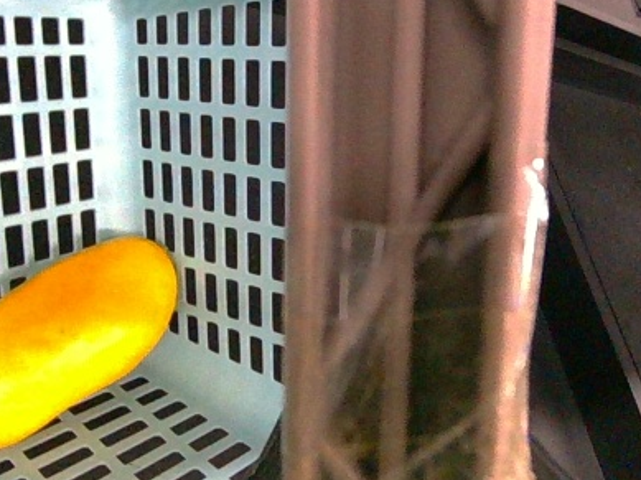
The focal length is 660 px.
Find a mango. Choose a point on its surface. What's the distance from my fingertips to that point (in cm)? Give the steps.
Where the fingertips would meet: pixel (372, 303), depth ≈ 10.2 cm
Mango: pixel (63, 342), depth ≈ 28.0 cm
Ahead = object depth - fingertip depth = 28.0 - 10.2 = 17.8 cm
Right of the fingertips ≈ -11.4 cm
Down from the fingertips ≈ 4.9 cm
Straight-line distance = √(ahead² + right² + down²) = √(17.8² + (-11.4)² + 4.9²) = 21.7 cm
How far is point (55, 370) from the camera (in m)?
0.276
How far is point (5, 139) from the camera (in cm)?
31.1
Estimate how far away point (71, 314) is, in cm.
28.8
